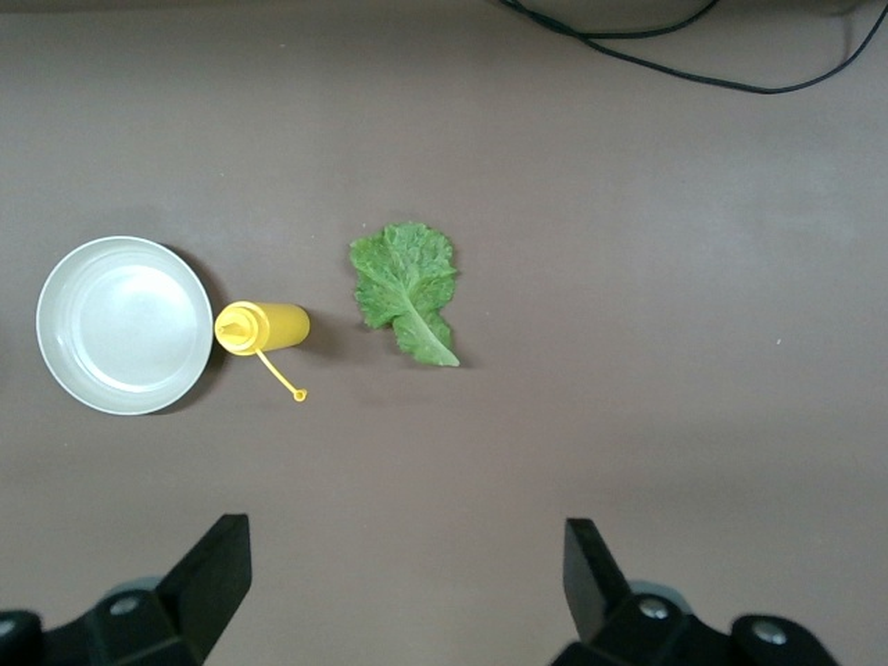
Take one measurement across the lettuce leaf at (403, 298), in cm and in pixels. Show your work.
True span ≈ 14.0 cm
Edges: (401, 224), (405, 351)
Apparent span = √((405 - 401)² + (351 - 224)²) = 127 px
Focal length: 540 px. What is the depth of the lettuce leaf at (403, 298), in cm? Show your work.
Distance = focal length · true span / apparent span = 540 · 14.0 / 127 = 59.5 cm
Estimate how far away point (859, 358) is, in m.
0.593
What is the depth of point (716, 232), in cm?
59.0
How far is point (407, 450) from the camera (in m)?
0.614
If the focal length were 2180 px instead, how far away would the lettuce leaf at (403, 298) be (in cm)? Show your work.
Distance = focal length · true span / apparent span = 2180 · 14.0 / 127 = 240.3 cm
